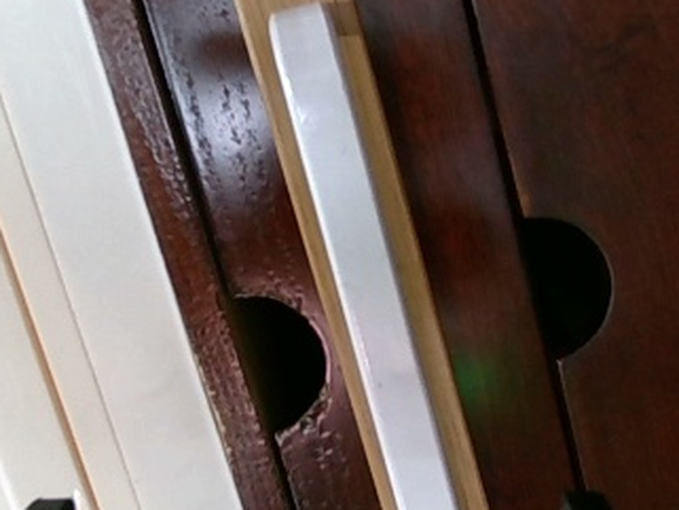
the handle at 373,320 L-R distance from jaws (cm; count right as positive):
1.2
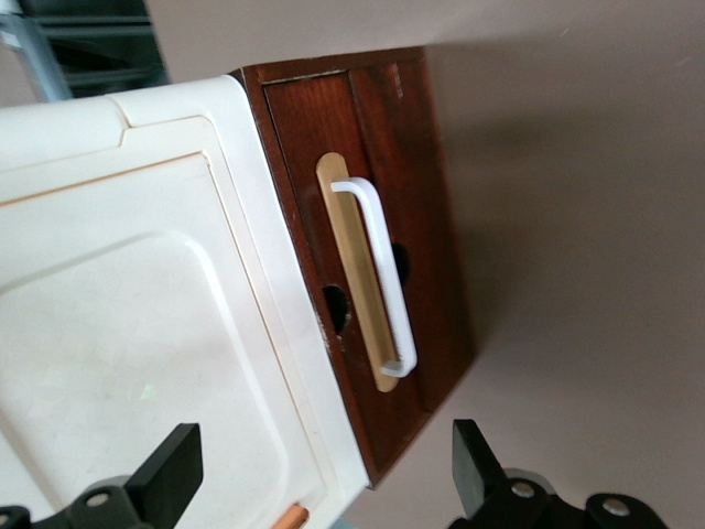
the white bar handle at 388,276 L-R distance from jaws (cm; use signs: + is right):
3.7
